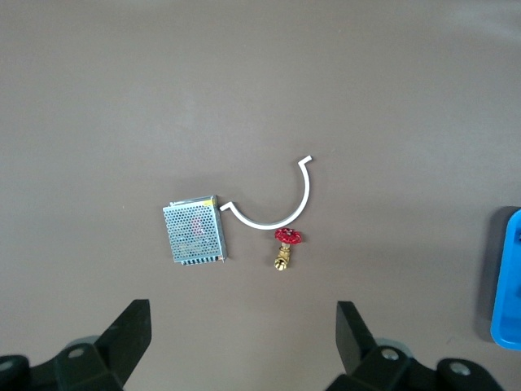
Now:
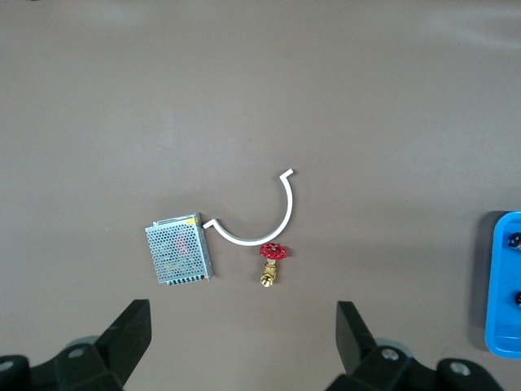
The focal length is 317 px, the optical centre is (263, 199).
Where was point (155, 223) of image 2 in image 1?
[172, 204]
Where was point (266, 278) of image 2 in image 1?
[280, 262]
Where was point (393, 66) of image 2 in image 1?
[417, 57]
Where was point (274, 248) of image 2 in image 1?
[289, 232]
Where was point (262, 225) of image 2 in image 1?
[278, 209]
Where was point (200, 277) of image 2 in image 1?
[214, 258]
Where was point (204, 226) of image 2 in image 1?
[221, 209]
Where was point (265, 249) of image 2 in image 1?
[281, 233]
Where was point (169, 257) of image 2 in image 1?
[185, 237]
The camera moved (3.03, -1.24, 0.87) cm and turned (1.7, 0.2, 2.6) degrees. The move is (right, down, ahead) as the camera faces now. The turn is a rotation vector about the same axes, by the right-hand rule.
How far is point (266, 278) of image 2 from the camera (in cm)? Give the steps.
Same point in image 1: (280, 262)
Lens distortion: small
Without the rotation = (280, 262) rotated by (-1.7, -0.2, -2.6) degrees = (282, 271)
Shift in x = 282 − 266 = 16 px
Pixels from centre = 282 − 263 = 19 px
Depth = (focal length × move right − pixels from centre × move ahead) ÷ shift = (317 × 3.03 − 19 × 0.87) ÷ 16 = (960.51 − 16.53) ÷ 16 = 943.98 ÷ 16 = 59.0 cm
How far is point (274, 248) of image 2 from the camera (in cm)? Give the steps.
Same point in image 1: (289, 232)
Lens distortion: small
Without the rotation = (289, 232) rotated by (-1.7, -0.2, -2.6) degrees = (290, 240)
Shift in x = 290 − 274 = 16 px
Pixels from centre = 290 − 263 = 27 px
Depth = (focal length × move right − pixels from centre × move ahead) ÷ shift = (317 × 3.03 − 27 × 0.87) ÷ 16 = (960.51 − 23.49) ÷ 16 = 937.02 ÷ 16 = 58.6 cm
